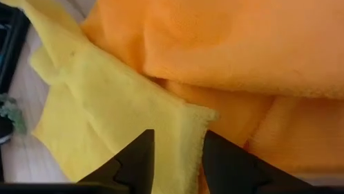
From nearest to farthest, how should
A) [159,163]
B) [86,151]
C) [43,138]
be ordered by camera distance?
1. [159,163]
2. [86,151]
3. [43,138]

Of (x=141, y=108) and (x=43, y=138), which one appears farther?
(x=43, y=138)

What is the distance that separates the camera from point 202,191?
13.2 centimetres

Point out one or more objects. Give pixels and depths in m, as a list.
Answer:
- orange towel (250, 38): 0.114 m
- yellow towel (180, 135): 0.132 m

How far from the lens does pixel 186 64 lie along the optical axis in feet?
0.426

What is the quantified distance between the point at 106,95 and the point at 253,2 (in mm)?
125

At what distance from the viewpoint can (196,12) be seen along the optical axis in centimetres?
13.9

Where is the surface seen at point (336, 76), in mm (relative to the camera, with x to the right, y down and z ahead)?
(63, -8, 88)

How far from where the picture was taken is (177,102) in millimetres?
136

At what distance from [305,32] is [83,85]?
0.554ft

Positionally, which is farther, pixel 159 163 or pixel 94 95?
pixel 94 95

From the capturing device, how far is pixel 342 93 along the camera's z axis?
0.087 metres

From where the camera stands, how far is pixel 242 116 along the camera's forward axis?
122mm

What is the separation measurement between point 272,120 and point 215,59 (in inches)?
1.66

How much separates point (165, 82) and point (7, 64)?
1.725 ft

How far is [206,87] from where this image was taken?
0.127 m

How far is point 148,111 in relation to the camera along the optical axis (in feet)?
0.506

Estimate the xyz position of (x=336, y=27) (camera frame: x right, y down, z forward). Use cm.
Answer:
(6.8, -2.9, 9.6)
